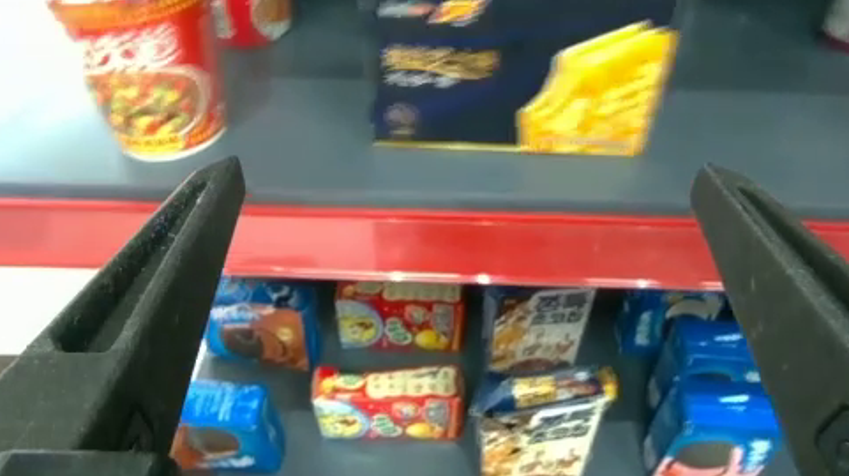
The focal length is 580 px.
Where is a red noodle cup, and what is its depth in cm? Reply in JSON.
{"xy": [136, 22], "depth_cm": 25.8}
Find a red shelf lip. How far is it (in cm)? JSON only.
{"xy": [309, 242], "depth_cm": 28.7}
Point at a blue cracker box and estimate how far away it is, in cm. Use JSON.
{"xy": [232, 432], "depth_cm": 52.0}
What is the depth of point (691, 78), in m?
0.38
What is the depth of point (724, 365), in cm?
52.6
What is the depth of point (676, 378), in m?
0.52
